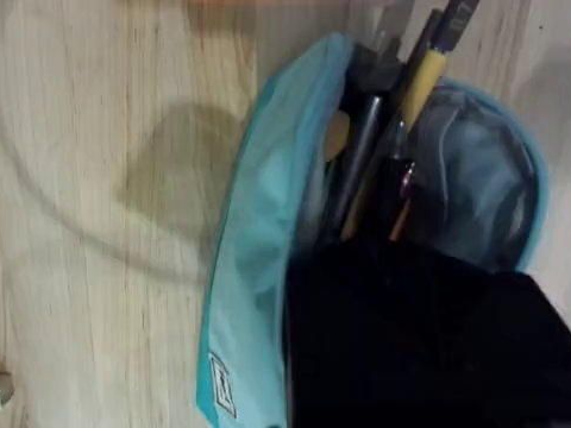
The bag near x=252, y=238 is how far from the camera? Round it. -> 18 centimetres
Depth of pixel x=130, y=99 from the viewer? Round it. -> 22 centimetres
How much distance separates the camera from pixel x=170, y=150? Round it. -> 23 centimetres
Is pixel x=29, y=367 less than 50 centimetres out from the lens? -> yes
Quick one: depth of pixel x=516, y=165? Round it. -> 19 centimetres
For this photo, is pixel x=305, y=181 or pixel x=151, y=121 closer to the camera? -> pixel x=305, y=181
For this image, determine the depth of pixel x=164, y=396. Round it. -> 28 centimetres
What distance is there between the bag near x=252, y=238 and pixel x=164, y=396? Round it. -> 16 centimetres
